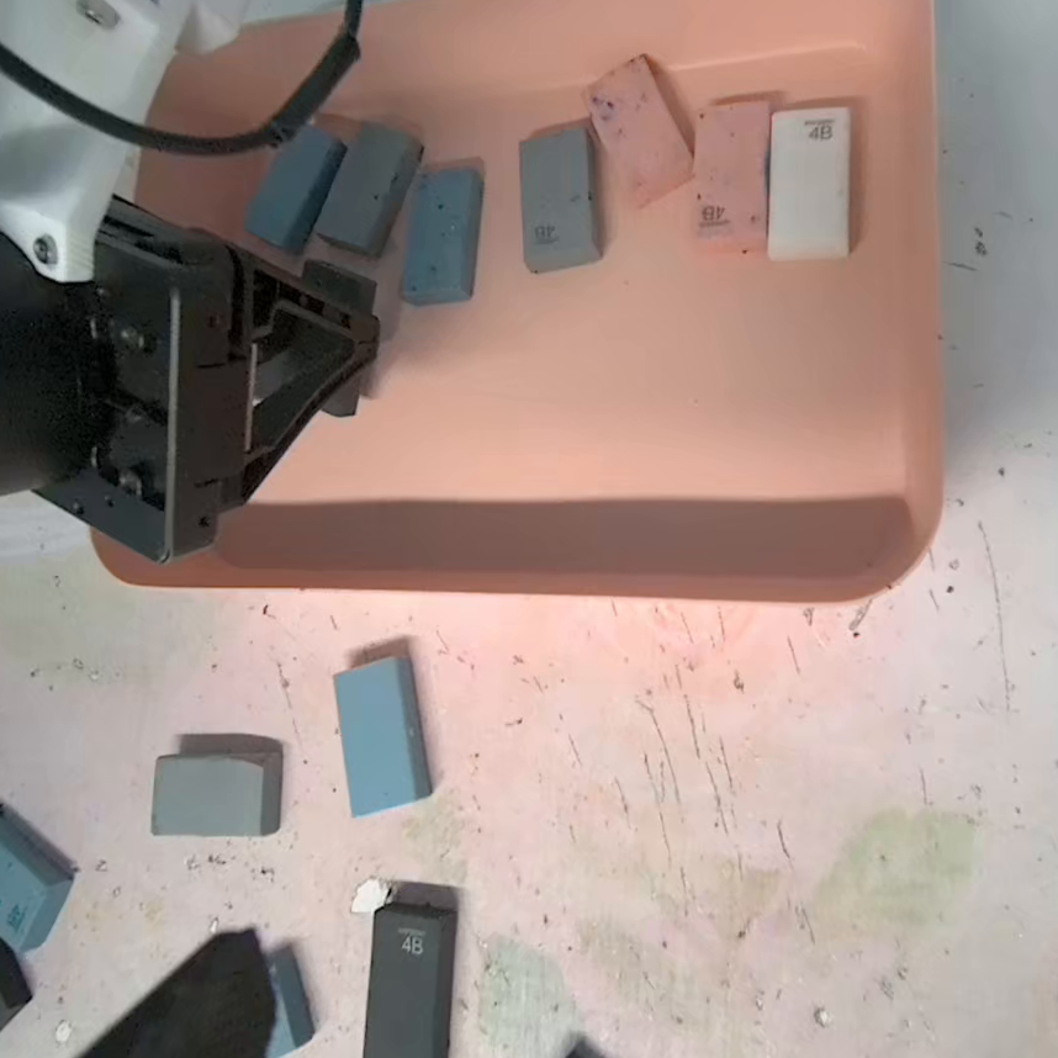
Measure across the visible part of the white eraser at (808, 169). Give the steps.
Real size ≈ 4.8 cm
Edges: (808, 109), (808, 259)
Size in pixels = 259 - 109 = 150 px
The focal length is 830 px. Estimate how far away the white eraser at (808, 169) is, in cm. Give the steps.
Distance from the camera = focal length * real size / size in pixels = 830 * 4.8 / 150 = 26.6 cm
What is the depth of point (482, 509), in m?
0.29
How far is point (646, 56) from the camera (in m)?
0.30
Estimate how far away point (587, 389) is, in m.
0.28
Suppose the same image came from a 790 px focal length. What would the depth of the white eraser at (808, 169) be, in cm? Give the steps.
Distance from the camera = focal length * real size / size in pixels = 790 * 4.8 / 150 = 25.3 cm
